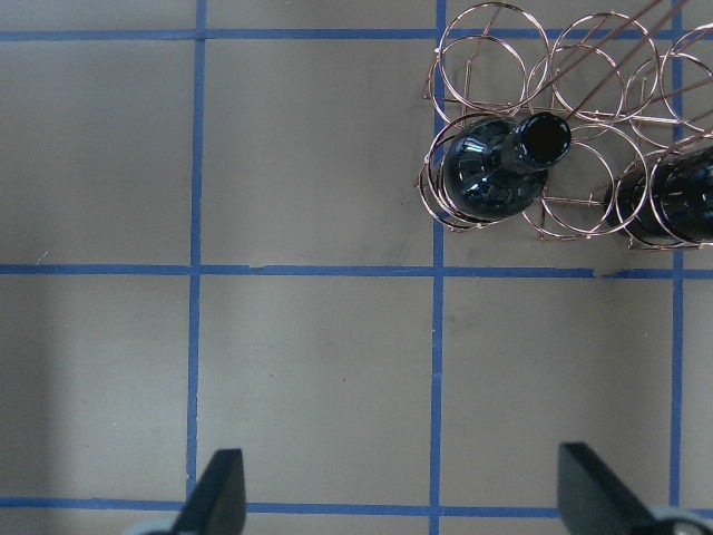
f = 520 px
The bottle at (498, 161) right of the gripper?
Yep

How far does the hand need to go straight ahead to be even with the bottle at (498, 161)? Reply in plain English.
The forward distance from the fingertips along the approach axis to the bottle at (498, 161) is 171mm.

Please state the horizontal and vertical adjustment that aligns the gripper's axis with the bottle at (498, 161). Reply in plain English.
To center the bottle at (498, 161) on the tool axis, the gripper moves 73mm right and 105mm up.

